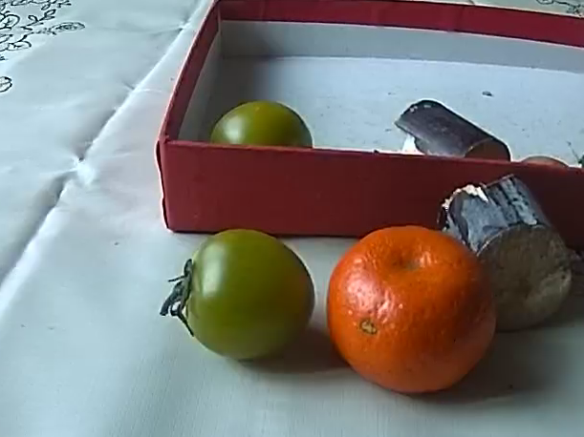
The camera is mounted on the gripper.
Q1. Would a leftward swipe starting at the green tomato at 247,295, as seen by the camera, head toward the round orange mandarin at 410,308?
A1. No

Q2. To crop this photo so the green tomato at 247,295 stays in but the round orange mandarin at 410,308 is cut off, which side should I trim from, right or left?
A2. Right

